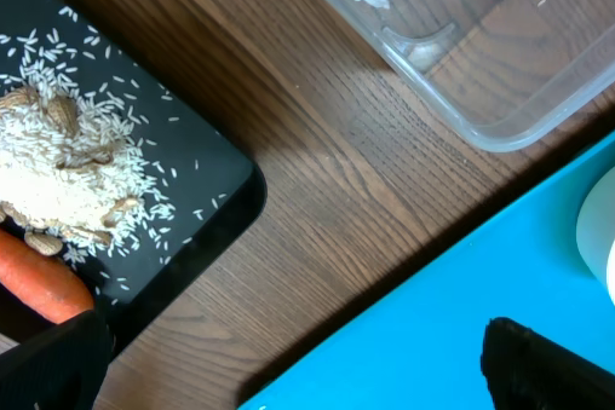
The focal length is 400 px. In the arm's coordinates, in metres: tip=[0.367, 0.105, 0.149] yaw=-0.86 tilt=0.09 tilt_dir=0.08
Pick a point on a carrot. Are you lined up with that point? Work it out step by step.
Carrot: pixel (34, 276)
Where the gripper would land: (284, 151)
Error right in the picture ≈ -0.154 m
Error up in the picture ≈ -0.073 m
Picture right, in the arm's axes = (cos(yaw), sin(yaw)) = (cos(-0.86), sin(-0.86)) = (0.652, -0.758)
Picture up, in the arm's axes = (-sin(yaw), cos(yaw)) = (0.758, 0.652)
Move = error right · picture right + error up · picture up = -0.154 · (0.652, -0.758) + (-0.073) · (0.758, 0.652) = (-0.156, 0.069) m
New position = tip + move = (0.367, 0.105) + (-0.156, 0.069) = (0.211, 0.174) m
Distance to move = √((-0.156)² + 0.069²) = 0.171 m
Lined up (within 0.02 m)? 0.171 ≥ 0.02, so no
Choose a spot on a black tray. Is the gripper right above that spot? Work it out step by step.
Black tray: pixel (10, 6)
Where the gripper would land: (284, 151)
Error right in the picture ≈ -0.140 m
Error up in the picture ≈ 0.078 m
Picture right, in the arm's axes = (cos(yaw), sin(yaw)) = (cos(-0.86), sin(-0.86)) = (0.652, -0.758)
Picture up, in the arm's axes = (-sin(yaw), cos(yaw)) = (0.758, 0.652)
Move = error right · picture right + error up · picture up = -0.140 · (0.652, -0.758) + 0.078 · (0.758, 0.652) = (-0.032, 0.157) m
New position = tip + move = (0.367, 0.105) + (-0.032, 0.157) = (0.335, 0.262) m
Distance to move = √((-0.032)² + 0.157²) = 0.160 m
Lined up (within 0.02 m)? 0.160 ≥ 0.02, so no
